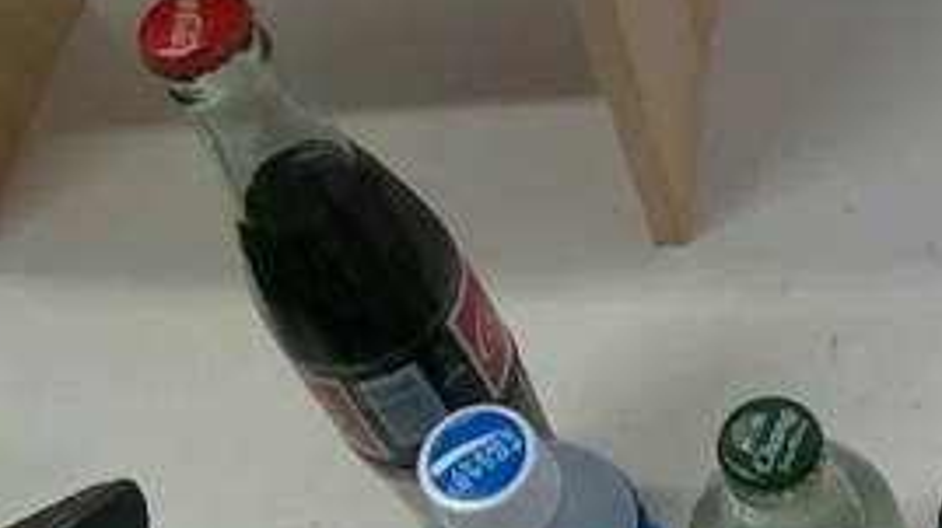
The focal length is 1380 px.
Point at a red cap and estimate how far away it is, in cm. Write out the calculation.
Pixel: (194, 29)
Edges: (140, 48), (249, 12)
Size in pixels = √((249 − 140)² + (48 − 12)²) = 115 px
Actual size ≈ 2.7 cm
Distance = focal length × actual size ÷ size in pixels = 1380 × 2.7 ÷ 115 = 32.4 cm
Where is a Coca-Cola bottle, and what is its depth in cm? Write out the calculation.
Pixel: (390, 326)
Edges: (253, 277), (404, 182)
Size in pixels = √((404 − 253)² + (277 − 182)²) = 178 px
Actual size ≈ 5.0 cm
Distance = focal length × actual size ÷ size in pixels = 1380 × 5.0 ÷ 178 = 38.8 cm
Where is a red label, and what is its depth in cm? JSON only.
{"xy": [481, 333], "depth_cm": 41.7}
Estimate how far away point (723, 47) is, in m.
0.666
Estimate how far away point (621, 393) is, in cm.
57.4
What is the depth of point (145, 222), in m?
0.701
